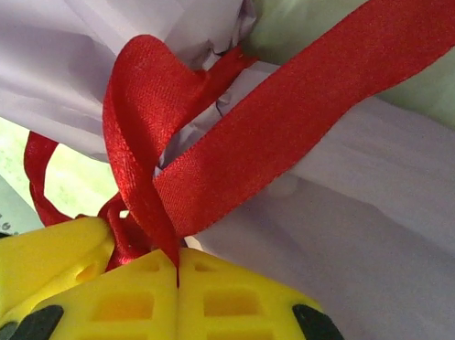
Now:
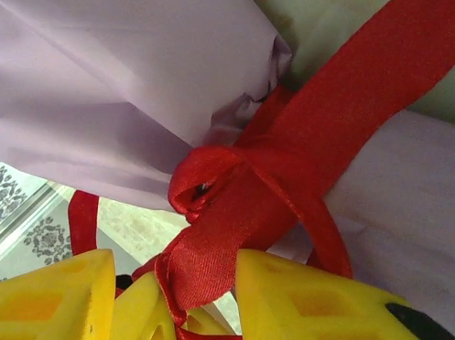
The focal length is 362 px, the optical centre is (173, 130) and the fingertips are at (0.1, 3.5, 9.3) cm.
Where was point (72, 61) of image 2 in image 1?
out of view
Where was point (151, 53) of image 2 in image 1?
out of view
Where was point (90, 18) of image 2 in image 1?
out of view
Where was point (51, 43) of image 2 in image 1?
out of view
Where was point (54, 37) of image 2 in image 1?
out of view
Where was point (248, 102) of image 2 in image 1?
[209, 52]
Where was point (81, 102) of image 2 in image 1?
[38, 25]
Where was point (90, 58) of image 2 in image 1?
out of view
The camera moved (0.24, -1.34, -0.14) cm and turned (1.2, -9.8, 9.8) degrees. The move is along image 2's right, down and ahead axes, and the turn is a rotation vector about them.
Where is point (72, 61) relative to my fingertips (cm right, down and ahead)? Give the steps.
Match in image 1: out of view, so can't triangulate
Estimated depth ≈ 9.4 cm
Right of the camera = (x - centre x) · depth / focal length = (72 - 173) · 9.4 / 362 = -2.6 cm
Down from the camera = (y - centre y) · depth / focal length = (61 - 130) · 9.4 / 362 = -1.8 cm
Offset = (right, down, depth) - fingertips = (-2.6, -1.8, 9.4) - (0.1, 3.5, 9.3) = (-2.7, -5.3, 0.1) cm
Between the fingers? no
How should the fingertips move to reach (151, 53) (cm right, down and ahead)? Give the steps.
Match in image 1: out of view, so can't triangulate
Estimated depth ≈ 8.6 cm
Right of the camera = (x - centre x) · depth / focal length = (151 - 173) · 8.6 / 362 = -0.5 cm
Down from the camera = (y - centre y) · depth / focal length = (53 - 130) · 8.6 / 362 = -1.8 cm
Offset = (right, down, depth) - fingertips = (-0.5, -1.8, 8.6) - (0.1, 3.5, 9.3) = (-0.6, -5.3, -0.7) cm
Between the fingers? no
